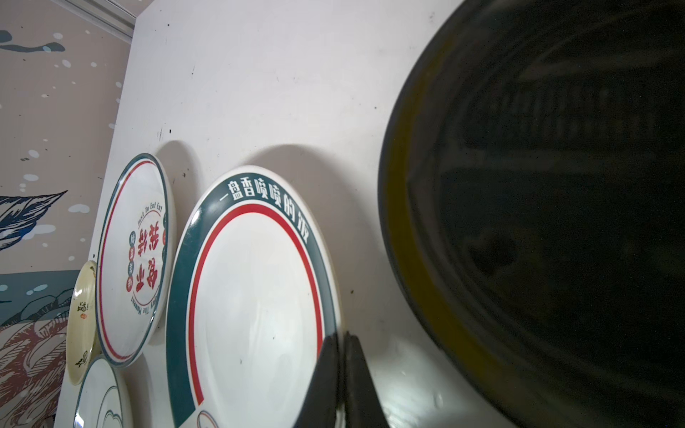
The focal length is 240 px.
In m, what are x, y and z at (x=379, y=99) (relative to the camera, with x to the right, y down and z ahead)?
(0.020, -0.055, 0.126)

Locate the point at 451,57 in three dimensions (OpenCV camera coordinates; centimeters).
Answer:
(4.0, -5.3, 8.8)

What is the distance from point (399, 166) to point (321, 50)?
0.107m

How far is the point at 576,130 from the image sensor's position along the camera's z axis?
78 millimetres

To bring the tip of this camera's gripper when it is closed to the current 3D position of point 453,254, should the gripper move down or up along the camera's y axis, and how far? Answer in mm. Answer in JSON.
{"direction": "up", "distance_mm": 36}

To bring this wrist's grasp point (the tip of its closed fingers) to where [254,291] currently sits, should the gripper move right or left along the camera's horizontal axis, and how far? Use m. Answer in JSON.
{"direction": "left", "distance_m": 0.055}

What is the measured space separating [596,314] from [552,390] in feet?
0.080

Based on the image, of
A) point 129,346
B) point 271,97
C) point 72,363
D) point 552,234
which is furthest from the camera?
point 72,363

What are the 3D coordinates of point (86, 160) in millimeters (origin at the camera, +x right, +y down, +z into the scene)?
(-490, -90, 460)

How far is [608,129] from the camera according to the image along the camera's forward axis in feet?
0.241

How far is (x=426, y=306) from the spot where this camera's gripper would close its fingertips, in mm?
38

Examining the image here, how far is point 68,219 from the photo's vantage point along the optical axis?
0.453 metres

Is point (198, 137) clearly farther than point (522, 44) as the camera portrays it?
Yes

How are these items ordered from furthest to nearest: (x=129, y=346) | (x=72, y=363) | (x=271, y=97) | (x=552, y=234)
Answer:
(x=72, y=363) > (x=129, y=346) > (x=271, y=97) > (x=552, y=234)

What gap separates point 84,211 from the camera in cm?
46.8

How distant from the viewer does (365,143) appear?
0.128 meters

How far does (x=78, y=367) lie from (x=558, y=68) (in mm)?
574

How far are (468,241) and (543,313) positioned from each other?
2.9cm

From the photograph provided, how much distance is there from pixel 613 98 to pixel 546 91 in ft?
0.056

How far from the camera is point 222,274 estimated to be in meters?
0.175

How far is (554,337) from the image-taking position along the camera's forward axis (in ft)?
0.234

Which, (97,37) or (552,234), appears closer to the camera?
(552,234)

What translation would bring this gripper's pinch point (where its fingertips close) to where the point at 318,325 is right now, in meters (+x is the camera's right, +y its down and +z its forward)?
(-0.010, 0.003, 0.024)

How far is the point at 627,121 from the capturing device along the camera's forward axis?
0.072m

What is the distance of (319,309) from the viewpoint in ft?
0.384

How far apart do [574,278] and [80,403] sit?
49.0 cm

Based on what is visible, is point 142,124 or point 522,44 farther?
point 142,124
